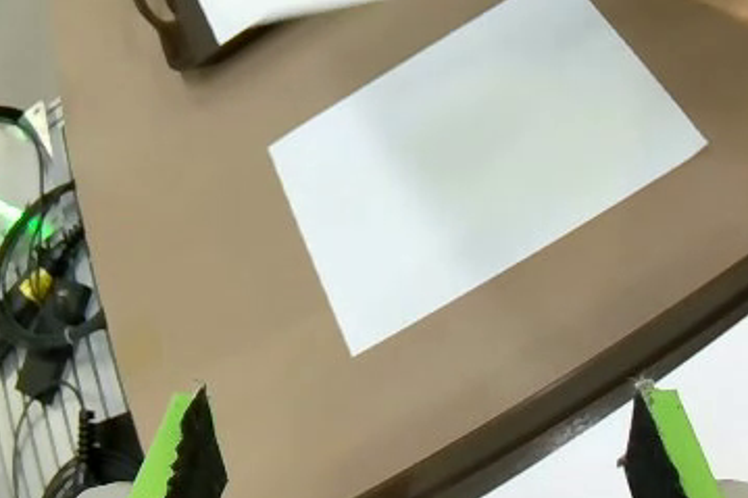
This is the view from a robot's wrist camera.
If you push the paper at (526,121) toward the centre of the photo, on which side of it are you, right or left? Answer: right
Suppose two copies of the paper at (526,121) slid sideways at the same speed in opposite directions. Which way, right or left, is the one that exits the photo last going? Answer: left
